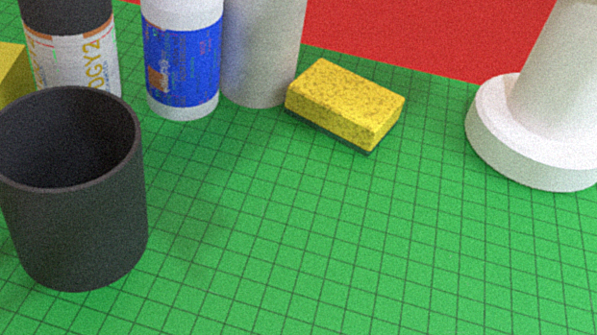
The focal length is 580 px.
quick check: the mug near x=261, y=29 or point x=137, y=212 closer to cam?
Answer:
Point x=137, y=212
Give an estimate of the distance between the mug near x=261, y=29 and point x=137, y=212.
Answer:
180 mm
Okay, point x=94, y=7 versus the bottle near x=182, y=27: which one's closer to the camera?
Answer:
Point x=94, y=7
Is point x=537, y=67 less than 800 mm out from the lens?
Answer:
Yep
Judge whether point x=166, y=264 lies more than 300 mm away from the camera.
Answer:
Yep
Can you see whether point x=362, y=89 or point x=454, y=267 is farther from the camera?
Answer:
Point x=362, y=89
